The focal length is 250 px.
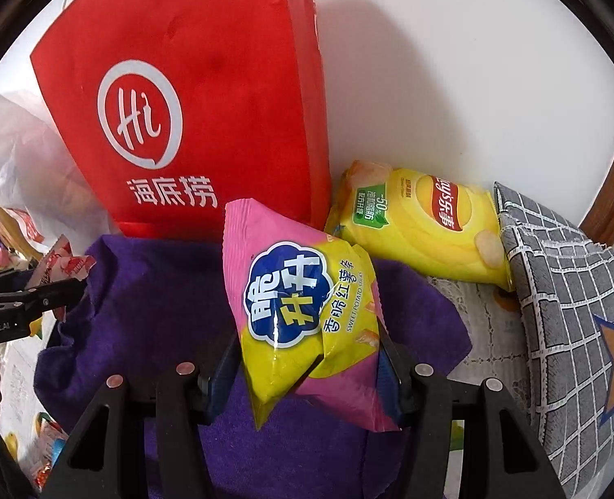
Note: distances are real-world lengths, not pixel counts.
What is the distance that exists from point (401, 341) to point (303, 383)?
95 millimetres

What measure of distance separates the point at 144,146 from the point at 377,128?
0.209 m

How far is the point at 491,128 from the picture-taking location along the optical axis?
19.1 cm

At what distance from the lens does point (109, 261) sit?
0.720 ft

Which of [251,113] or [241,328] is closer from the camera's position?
[241,328]

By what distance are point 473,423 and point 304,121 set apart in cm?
14.3

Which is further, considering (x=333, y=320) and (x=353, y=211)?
(x=353, y=211)

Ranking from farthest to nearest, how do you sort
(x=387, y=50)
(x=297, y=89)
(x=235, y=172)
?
(x=387, y=50) > (x=235, y=172) > (x=297, y=89)

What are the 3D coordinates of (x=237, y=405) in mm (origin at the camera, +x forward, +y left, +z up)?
(145, 48, -108)

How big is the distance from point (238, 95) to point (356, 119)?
15.5 cm

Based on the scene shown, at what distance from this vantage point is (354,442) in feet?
0.396

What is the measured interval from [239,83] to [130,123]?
0.087m

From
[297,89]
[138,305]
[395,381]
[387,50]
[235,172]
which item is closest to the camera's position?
[395,381]

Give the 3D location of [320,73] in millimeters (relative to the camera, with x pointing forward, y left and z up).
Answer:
(157, -11, 134)

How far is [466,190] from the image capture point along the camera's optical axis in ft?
0.679

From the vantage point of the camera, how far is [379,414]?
78mm

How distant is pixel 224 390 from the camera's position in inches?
2.93

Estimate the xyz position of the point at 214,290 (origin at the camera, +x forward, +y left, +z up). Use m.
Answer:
(0.206, 0.080, -0.035)

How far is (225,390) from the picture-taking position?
7.5 centimetres

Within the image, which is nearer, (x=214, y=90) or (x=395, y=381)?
(x=395, y=381)

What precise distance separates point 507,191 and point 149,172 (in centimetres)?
35.8

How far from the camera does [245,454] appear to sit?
122 millimetres

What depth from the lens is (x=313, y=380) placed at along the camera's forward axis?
76 mm
